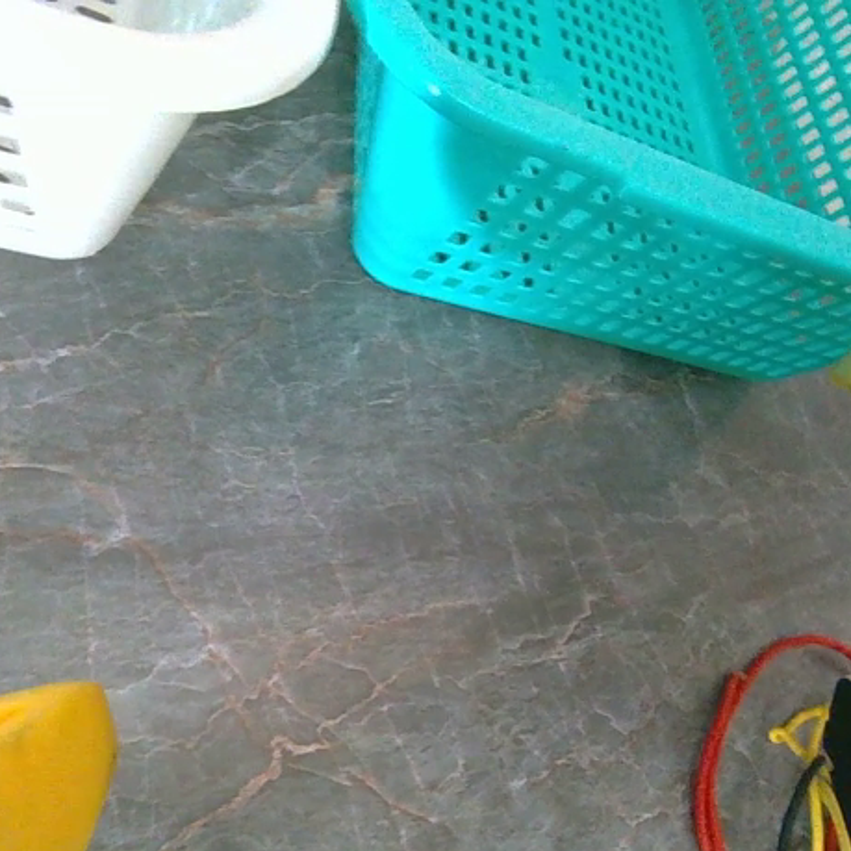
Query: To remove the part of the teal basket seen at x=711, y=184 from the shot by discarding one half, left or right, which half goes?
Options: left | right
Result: right
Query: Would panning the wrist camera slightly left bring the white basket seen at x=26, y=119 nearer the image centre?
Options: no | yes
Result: yes
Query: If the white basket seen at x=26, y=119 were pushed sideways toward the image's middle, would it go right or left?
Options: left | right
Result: right
